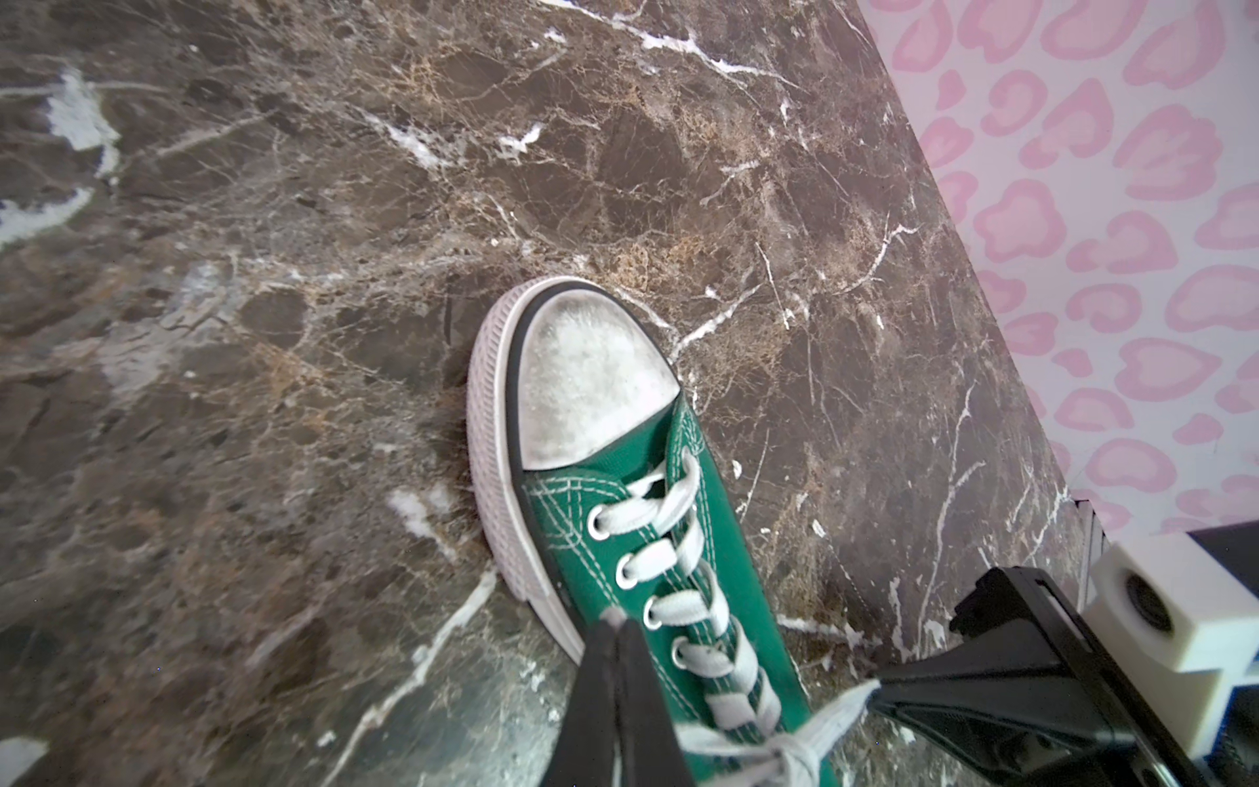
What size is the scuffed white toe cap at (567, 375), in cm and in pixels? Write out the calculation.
Physical size ≈ 4.2 cm
Edge pixels: (531, 321), (612, 442)
Size in pixels = √((612 - 531)² + (442 - 321)²) = 146 px
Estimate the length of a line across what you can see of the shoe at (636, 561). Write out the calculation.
Physical size ≈ 8.0 cm
Edge pixels: (543, 622), (729, 502)
Size in pixels = √((729 - 543)² + (622 - 502)²) = 221 px
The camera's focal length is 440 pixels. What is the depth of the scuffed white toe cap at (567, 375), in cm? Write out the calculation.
Distance from the camera = focal length × physical size / size in pixels = 440 × 4.2 / 146 = 12.7 cm
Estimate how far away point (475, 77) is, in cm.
19.0
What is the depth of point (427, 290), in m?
0.157
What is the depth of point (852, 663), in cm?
23.8
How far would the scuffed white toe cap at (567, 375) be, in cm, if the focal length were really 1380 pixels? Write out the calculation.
Distance from the camera = focal length × physical size / size in pixels = 1380 × 4.2 / 146 = 39.7 cm
